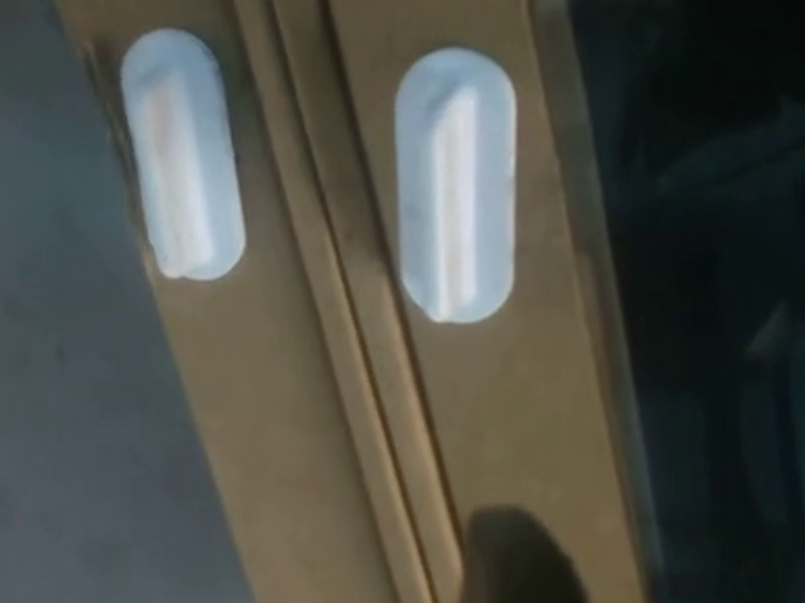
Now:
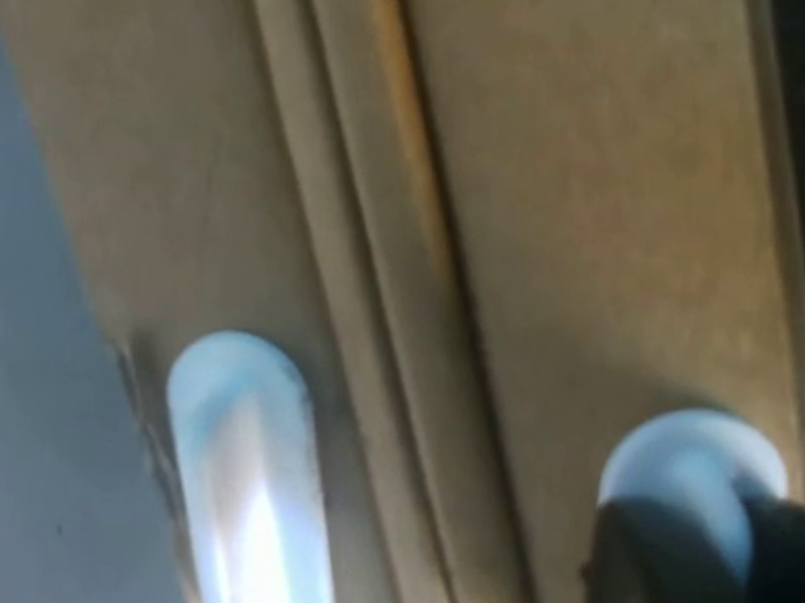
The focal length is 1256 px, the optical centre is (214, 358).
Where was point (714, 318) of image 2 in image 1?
out of view
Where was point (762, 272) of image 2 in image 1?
out of view
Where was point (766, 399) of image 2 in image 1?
[515, 27]
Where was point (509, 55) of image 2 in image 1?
out of view
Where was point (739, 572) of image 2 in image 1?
on the gripper
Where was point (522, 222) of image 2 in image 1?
out of view
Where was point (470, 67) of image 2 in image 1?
out of view
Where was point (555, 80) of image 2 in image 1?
out of view
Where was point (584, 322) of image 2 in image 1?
out of view
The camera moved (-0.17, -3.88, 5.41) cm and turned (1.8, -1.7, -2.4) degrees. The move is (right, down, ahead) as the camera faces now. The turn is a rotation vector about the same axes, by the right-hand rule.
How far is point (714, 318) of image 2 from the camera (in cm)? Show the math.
In image 1: out of view, so can't triangulate
Depth ~ 10.6 cm
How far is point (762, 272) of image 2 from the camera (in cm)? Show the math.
In image 1: out of view, so can't triangulate
Depth ~ 10.3 cm
